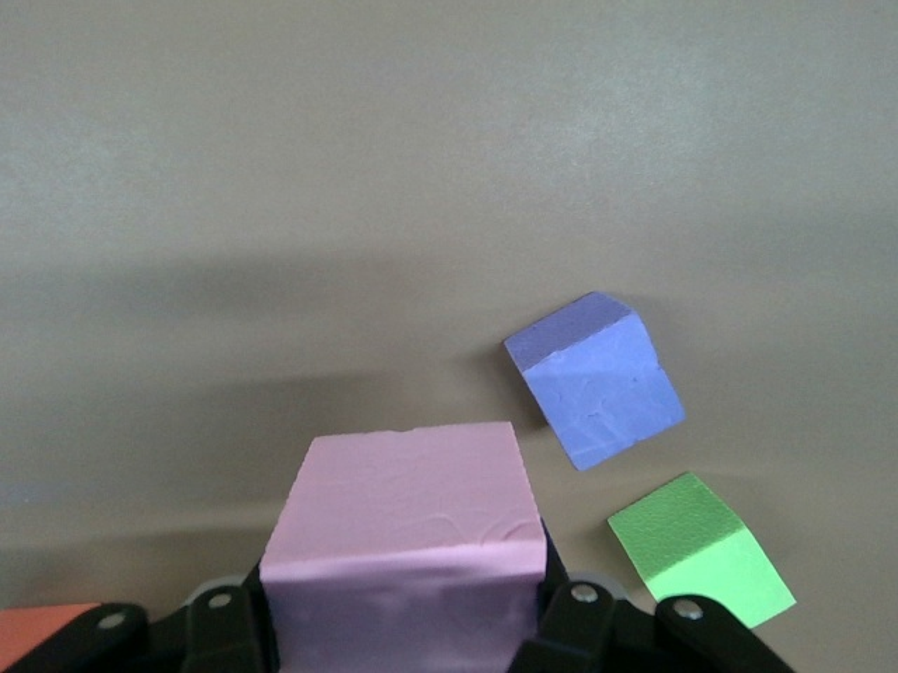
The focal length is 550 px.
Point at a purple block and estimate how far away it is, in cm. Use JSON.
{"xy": [595, 380], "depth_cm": 24.6}
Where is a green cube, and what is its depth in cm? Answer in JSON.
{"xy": [698, 550], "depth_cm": 27.4}
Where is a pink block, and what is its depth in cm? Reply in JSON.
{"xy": [403, 512], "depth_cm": 12.4}
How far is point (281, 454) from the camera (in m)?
0.312
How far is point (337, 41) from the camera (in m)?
0.259
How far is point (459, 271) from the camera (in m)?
0.289
